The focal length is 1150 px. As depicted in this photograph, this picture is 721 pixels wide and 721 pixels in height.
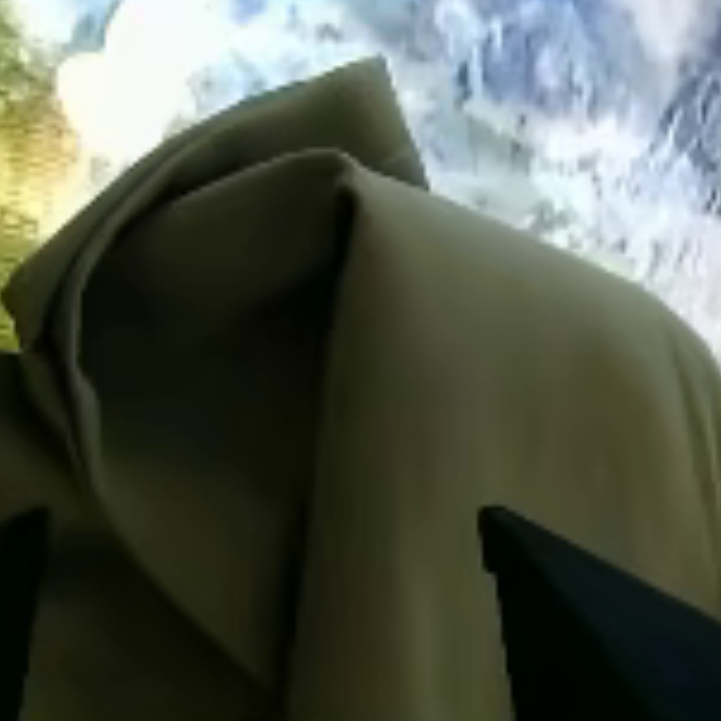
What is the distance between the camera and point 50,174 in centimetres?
25.0

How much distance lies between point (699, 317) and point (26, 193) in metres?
0.19

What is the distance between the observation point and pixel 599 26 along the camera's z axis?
311mm

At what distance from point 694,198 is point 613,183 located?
2.8cm

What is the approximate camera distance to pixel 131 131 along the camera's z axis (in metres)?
0.26

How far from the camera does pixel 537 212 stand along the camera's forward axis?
0.31 metres

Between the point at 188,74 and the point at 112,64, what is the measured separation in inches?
0.71

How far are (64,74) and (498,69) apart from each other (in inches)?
4.45

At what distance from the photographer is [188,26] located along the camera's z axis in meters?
0.26

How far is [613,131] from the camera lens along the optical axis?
0.32 meters

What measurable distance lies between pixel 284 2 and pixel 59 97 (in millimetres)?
60

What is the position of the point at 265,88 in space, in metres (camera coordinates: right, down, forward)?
(-0.023, -0.065, 0.271)

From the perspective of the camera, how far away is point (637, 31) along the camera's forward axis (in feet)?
1.04

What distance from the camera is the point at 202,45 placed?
0.26 m

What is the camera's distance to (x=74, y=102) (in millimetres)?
251

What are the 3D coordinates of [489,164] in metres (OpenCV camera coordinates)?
(0.033, -0.051, 0.300)

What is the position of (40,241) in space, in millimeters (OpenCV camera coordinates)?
(-71, -27, 250)

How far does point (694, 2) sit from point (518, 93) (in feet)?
0.20
